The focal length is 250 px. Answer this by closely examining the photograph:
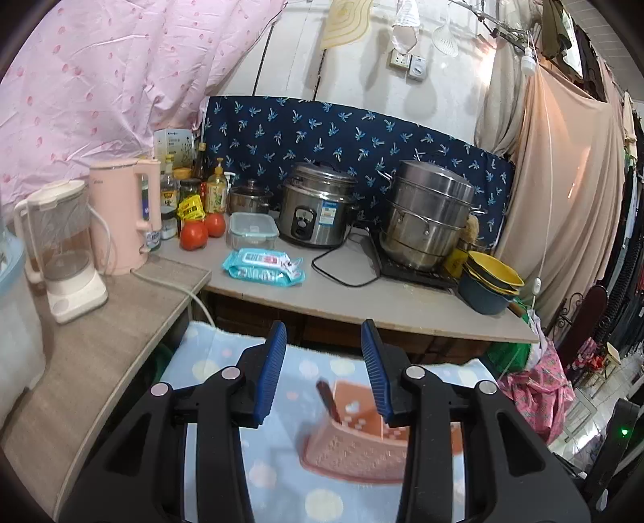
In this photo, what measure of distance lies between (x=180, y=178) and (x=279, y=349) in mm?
922

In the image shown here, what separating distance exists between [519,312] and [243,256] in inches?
38.69

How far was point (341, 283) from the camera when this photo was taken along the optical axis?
66.7 centimetres

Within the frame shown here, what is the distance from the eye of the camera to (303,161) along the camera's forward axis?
3.195ft

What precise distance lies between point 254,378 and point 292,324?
0.616m

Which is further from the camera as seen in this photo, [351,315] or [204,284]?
[351,315]

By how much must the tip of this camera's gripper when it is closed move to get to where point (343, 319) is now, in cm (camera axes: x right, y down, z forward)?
(4.6, 9.7, 41.6)

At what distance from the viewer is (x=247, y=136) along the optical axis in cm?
93.8

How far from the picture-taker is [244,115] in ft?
2.915

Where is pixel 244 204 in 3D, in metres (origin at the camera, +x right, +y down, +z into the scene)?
(-0.299, -0.218, 0.904)

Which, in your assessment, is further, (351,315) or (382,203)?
(382,203)

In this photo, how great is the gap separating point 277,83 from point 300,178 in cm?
58.8

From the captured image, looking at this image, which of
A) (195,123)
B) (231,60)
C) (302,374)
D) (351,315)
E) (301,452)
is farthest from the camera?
(195,123)

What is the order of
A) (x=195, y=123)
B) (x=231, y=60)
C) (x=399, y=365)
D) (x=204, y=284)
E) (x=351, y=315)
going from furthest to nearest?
(x=195, y=123), (x=231, y=60), (x=351, y=315), (x=204, y=284), (x=399, y=365)

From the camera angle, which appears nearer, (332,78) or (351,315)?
(351,315)

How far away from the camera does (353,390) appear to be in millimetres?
238

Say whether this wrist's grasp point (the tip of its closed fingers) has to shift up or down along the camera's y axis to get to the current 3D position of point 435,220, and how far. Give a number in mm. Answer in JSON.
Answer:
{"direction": "up", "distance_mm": 155}

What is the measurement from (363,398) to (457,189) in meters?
0.638

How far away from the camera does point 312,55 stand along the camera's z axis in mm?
842

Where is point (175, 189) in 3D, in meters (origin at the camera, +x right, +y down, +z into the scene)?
(-0.496, -0.243, 0.706)

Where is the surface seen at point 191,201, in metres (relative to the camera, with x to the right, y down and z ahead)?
(-0.458, -0.209, 0.761)

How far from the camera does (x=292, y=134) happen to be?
0.923m

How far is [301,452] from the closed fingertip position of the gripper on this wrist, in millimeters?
263

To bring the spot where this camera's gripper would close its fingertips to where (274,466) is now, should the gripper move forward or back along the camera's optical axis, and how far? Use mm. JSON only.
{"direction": "forward", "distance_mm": 103}

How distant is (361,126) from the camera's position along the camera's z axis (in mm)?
886

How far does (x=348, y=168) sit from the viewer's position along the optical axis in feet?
3.192

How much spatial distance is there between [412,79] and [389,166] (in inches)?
18.76
